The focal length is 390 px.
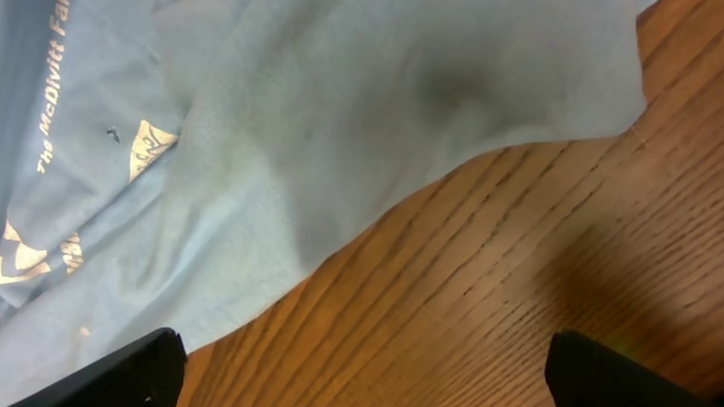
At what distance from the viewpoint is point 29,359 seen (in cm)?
23.4

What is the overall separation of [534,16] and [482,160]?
53mm

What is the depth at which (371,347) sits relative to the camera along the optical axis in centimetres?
19.9

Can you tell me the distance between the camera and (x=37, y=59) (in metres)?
0.167

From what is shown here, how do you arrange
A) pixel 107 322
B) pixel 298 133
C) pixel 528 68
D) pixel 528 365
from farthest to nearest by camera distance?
pixel 107 322, pixel 528 365, pixel 298 133, pixel 528 68

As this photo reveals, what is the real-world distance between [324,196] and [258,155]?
33 millimetres

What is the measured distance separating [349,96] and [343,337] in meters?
0.120

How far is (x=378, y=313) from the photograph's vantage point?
0.190 metres

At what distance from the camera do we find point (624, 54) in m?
0.133

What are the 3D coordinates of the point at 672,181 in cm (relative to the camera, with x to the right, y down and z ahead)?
(11.8, -0.8, 14.6)

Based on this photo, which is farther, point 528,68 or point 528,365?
point 528,365

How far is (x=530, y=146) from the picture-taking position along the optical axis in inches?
5.88

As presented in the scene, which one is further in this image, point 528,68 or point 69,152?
point 69,152

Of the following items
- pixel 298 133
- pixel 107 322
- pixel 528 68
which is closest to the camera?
pixel 528 68

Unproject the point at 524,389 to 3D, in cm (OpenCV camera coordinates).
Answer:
(8.2, 9.4, 19.4)

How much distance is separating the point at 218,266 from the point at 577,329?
6.67 inches

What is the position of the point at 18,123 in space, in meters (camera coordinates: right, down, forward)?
(-0.159, -0.037, 0.180)

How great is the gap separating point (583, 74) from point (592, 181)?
0.135 ft

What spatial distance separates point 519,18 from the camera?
0.133 meters

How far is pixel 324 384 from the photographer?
0.702ft

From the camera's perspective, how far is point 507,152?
0.152 meters

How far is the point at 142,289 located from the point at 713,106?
0.840ft
